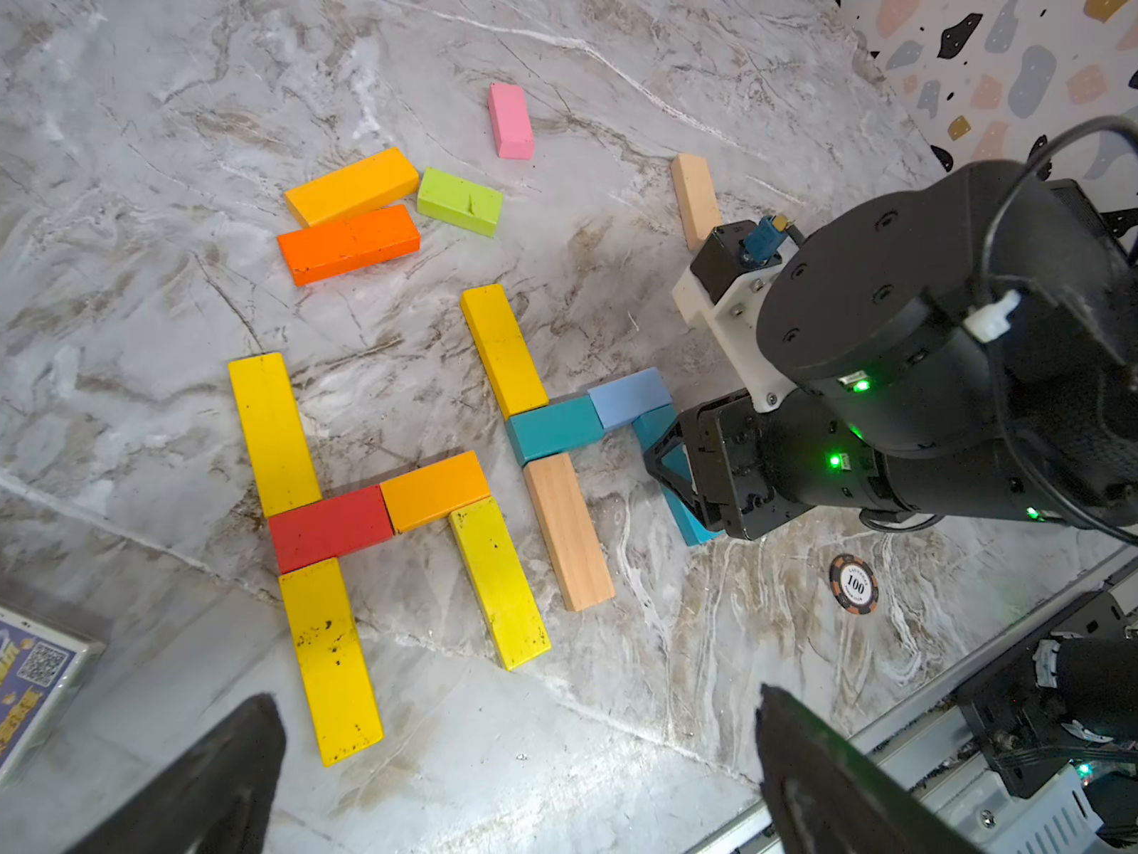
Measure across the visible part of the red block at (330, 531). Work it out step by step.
Physical span: about 3.0 cm
Edges: (321, 501), (338, 557)
Span in the image = sqrt((338 - 321)^2 + (557 - 501)^2) = 59 px
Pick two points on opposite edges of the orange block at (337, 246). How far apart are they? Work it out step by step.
Physical span: about 8.8 cm
Edges: (286, 262), (413, 224)
Span in the image = sqrt((413 - 286)^2 + (262 - 224)^2) = 133 px
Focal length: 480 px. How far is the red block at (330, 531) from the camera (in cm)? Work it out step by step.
Depth = focal length * physical span / span in the image = 480 * 3.0 / 59 = 24.4 cm
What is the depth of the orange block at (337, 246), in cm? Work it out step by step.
Depth = focal length * physical span / span in the image = 480 * 8.8 / 133 = 31.8 cm
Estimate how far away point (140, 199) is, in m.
0.31
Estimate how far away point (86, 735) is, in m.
0.22
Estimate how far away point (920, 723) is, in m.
0.33
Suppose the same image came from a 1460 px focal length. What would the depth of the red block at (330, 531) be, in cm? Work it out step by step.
Depth = focal length * physical span / span in the image = 1460 * 3.0 / 59 = 74.2 cm
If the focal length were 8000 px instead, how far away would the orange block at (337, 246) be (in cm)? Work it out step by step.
Depth = focal length * physical span / span in the image = 8000 * 8.8 / 133 = 529.3 cm
